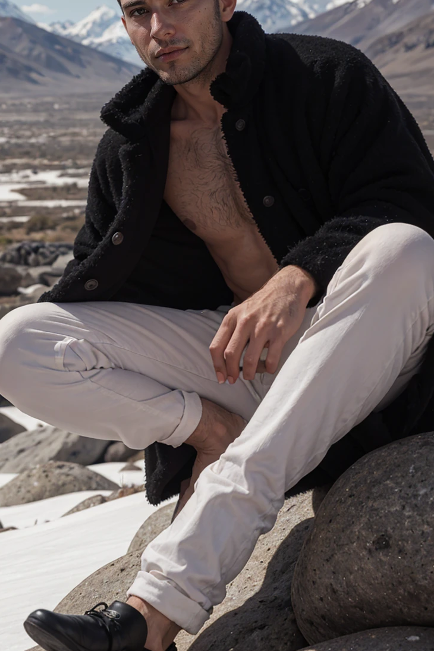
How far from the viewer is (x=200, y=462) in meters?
2.49

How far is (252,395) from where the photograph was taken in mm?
2550

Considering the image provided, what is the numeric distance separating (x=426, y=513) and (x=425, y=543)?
0.20 feet

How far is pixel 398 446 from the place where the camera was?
2.16 m

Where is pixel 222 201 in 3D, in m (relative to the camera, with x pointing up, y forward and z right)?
(0.34, 2.69, 0.01)

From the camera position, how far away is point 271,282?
7.16 ft

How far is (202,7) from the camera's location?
2.57 metres

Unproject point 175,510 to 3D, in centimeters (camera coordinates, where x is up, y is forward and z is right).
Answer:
(-50, 261, -11)

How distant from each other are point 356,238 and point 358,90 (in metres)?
0.49

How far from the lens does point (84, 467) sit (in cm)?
579

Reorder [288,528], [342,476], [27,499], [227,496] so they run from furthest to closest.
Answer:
[27,499]
[288,528]
[342,476]
[227,496]

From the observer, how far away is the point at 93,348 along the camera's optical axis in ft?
7.85

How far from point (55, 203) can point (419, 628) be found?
31.4 metres

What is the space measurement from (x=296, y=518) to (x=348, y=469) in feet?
1.84

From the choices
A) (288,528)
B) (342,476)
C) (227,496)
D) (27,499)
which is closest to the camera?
(227,496)

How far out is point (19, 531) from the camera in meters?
4.28

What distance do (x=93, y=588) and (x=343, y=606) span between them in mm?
932

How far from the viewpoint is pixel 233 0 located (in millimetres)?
2741

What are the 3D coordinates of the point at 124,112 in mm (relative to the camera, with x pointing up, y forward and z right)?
(595, 2685, -258)

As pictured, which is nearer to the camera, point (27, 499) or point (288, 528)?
point (288, 528)

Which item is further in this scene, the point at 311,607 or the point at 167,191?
the point at 167,191

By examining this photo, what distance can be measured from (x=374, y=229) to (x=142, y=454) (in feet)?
17.0
